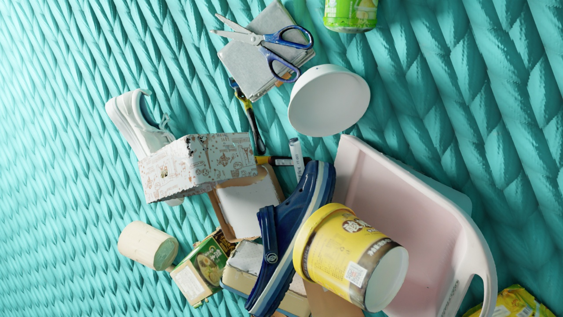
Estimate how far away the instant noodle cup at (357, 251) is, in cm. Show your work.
Edges: (300, 229), (403, 282)
Actual size ≈ 15.5 cm
Size in pixels = √((403 - 300)² + (282 - 229)²) = 116 px
Focal length ≈ 400 px
Depth = focal length × actual size / size in pixels = 400 × 15.5 / 116 = 53.4 cm
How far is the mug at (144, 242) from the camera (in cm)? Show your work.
Edges: (121, 233), (175, 258)
Actual size ≈ 13.4 cm
Size in pixels = √((175 - 121)² + (258 - 233)²) = 60 px
Depth = focal length × actual size / size in pixels = 400 × 13.4 / 60 = 89.3 cm
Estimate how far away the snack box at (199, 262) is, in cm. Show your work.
Edges: (181, 292), (234, 243)
Actual size ≈ 14.2 cm
Size in pixels = √((234 - 181)² + (292 - 243)²) = 72 px
Depth = focal length × actual size / size in pixels = 400 × 14.2 / 72 = 78.9 cm
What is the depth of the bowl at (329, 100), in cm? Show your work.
Edges: (289, 100), (369, 100)
Actual size ≈ 11.4 cm
Size in pixels = 369 - 289 = 80 px
Depth = focal length × actual size / size in pixels = 400 × 11.4 / 80 = 57.0 cm
